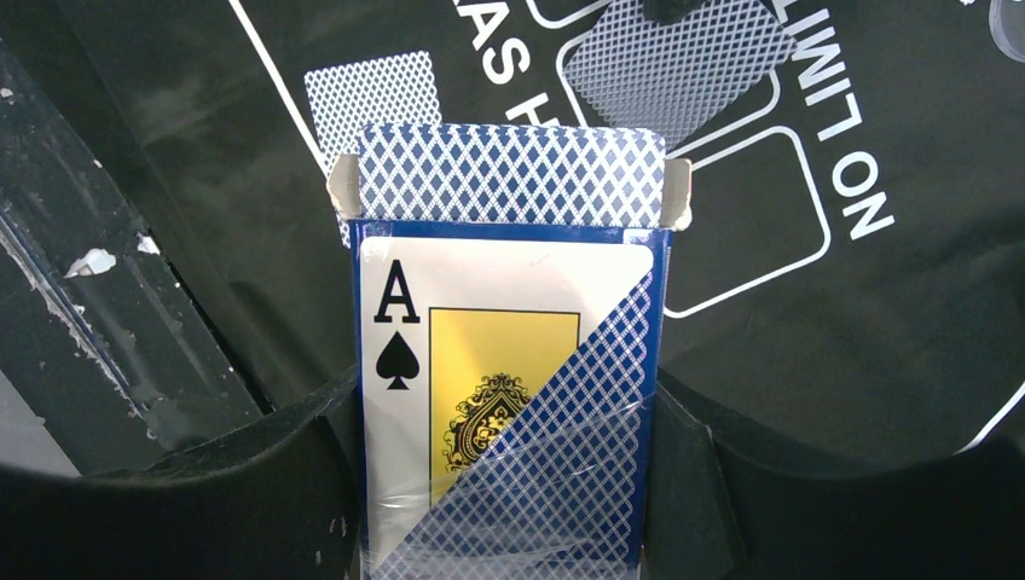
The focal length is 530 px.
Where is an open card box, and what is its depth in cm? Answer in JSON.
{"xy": [508, 351], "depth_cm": 10.9}
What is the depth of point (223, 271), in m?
0.277
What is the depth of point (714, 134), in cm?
25.7
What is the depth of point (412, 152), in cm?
10.5
